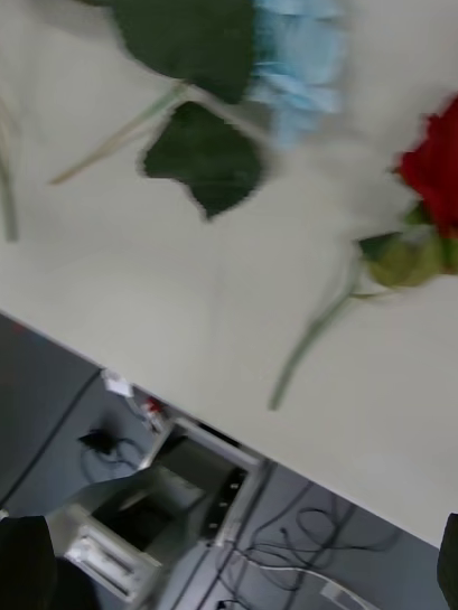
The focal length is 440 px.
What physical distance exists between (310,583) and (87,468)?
1.15m

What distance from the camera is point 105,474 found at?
2081 millimetres

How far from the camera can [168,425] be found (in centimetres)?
76.5

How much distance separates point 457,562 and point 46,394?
2.29 meters

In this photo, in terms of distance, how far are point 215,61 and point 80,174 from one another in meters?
0.22

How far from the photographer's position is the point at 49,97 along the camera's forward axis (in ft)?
1.29

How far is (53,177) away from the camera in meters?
0.43

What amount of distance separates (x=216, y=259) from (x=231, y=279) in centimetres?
2.1

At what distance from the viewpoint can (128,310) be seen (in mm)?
463

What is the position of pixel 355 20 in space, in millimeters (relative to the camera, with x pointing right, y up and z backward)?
(73, 164, -252)

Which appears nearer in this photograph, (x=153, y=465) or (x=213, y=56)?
(x=213, y=56)

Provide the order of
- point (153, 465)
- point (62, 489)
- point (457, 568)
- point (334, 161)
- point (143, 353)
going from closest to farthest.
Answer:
point (457, 568)
point (334, 161)
point (143, 353)
point (153, 465)
point (62, 489)

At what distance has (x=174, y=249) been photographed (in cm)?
39.4

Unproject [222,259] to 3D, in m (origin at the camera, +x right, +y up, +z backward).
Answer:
(-0.006, 0.039, -0.372)

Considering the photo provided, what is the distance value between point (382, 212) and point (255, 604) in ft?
7.46

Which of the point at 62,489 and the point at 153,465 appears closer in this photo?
the point at 153,465

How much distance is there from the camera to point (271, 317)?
373 mm

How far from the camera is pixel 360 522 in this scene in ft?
4.98

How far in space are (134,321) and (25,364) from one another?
190.1 centimetres

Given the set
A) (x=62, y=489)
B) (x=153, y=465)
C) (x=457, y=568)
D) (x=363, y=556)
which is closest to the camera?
(x=457, y=568)

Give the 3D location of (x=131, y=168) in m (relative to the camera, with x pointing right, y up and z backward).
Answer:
(-0.083, 0.117, -0.380)

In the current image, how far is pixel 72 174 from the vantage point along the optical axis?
418 millimetres

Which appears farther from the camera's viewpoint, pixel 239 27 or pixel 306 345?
pixel 306 345
